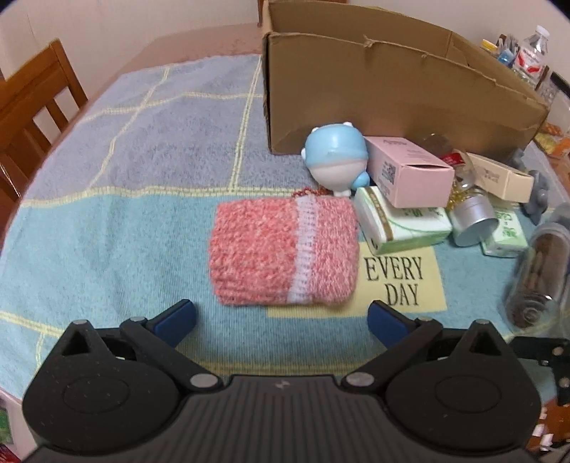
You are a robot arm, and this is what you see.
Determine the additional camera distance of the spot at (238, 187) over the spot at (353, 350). 2.4 inches
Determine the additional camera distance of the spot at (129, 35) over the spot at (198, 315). 26.9 inches
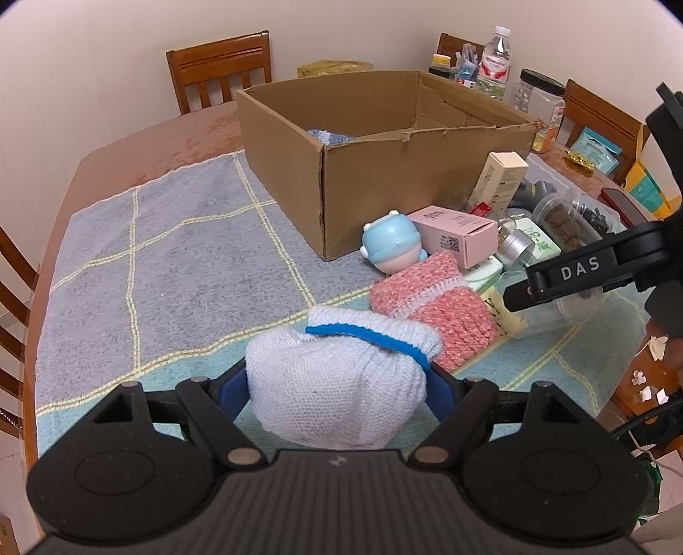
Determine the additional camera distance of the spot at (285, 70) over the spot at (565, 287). 36.7 inches
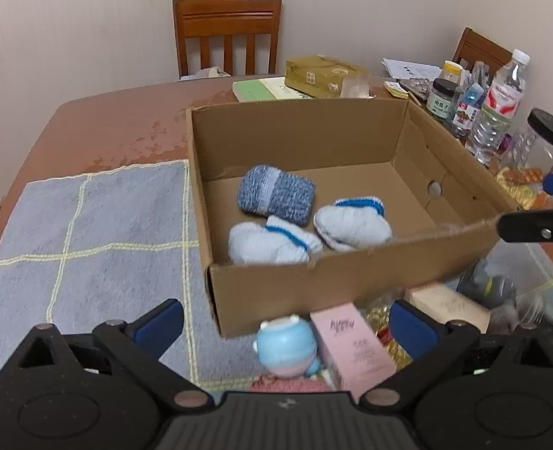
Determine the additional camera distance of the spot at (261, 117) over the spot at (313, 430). 12.0 inches
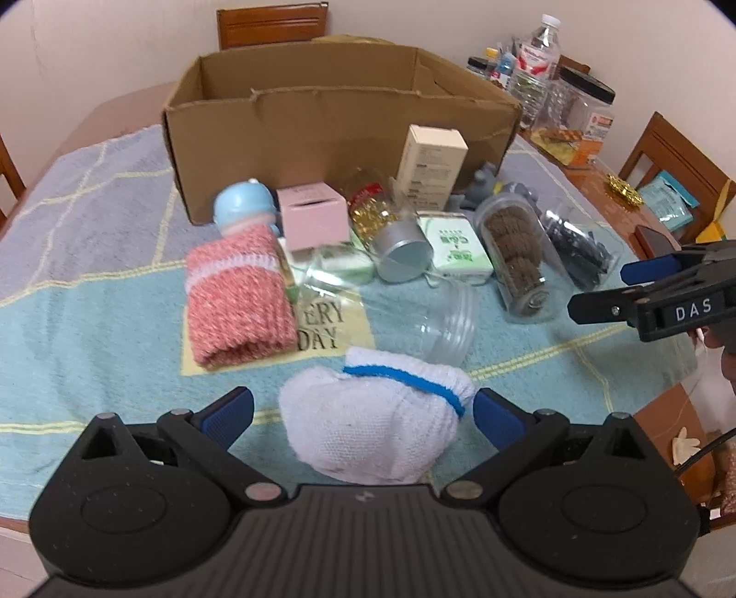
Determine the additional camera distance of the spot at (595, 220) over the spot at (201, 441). 10.1 inches
